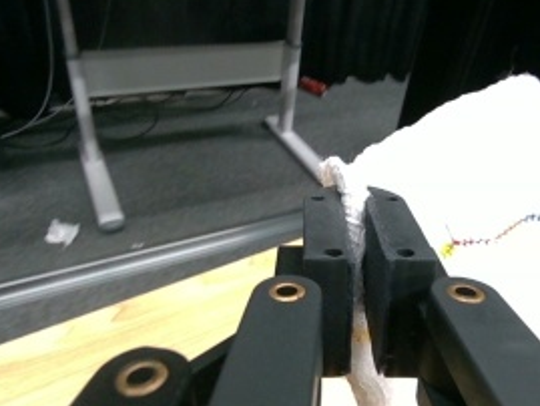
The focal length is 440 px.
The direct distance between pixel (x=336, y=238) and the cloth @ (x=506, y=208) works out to 7 cm.
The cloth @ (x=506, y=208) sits 13 cm from the camera.
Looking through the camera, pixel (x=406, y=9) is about 225 cm away.
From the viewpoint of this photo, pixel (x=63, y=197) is 143 cm away.
